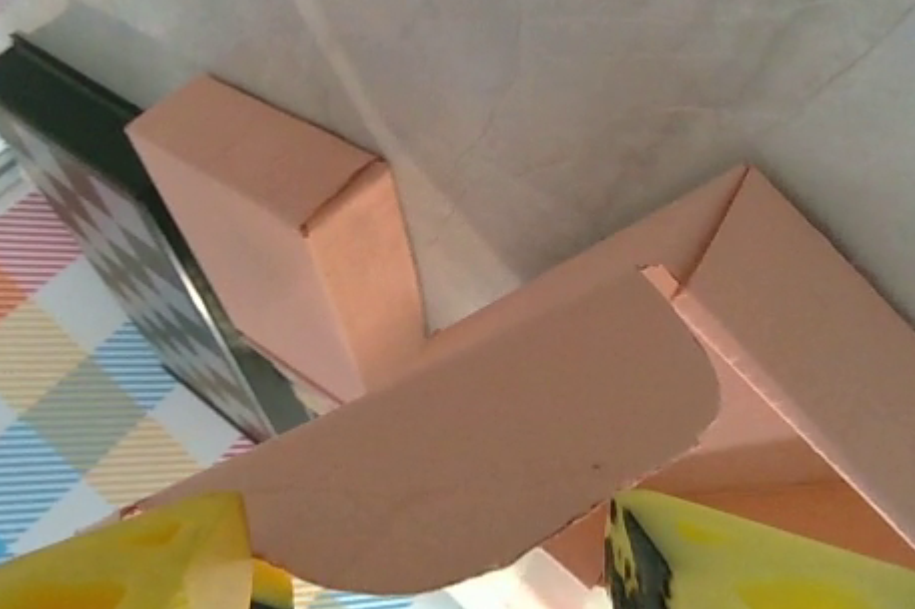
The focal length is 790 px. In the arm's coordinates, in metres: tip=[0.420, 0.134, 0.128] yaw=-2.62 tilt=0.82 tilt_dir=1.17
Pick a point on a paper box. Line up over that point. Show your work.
Paper box: pixel (287, 211)
Where the gripper would land: (822, 40)
Error right in the image ≈ -0.128 m
Error up in the image ≈ -0.114 m
Image right, in the arm's axes = (cos(yaw), sin(yaw)) = (cos(-2.62), sin(-2.62)) = (-0.867, -0.498)
Image up, in the arm's axes = (-sin(yaw), cos(yaw)) = (0.498, -0.867)
Move = error right × image right + error up × image up = -0.128 × (-0.867, -0.498) + (-0.114) × (0.498, -0.867) = (0.054, 0.163) m
Goal = tip + move = (0.420, 0.134) + (0.054, 0.163) = (0.474, 0.297) m
Distance to move = √(0.054² + 0.163²) = 0.172 m
Lined up before moving (within 0.02 m)? 0.172 ≥ 0.02, so no
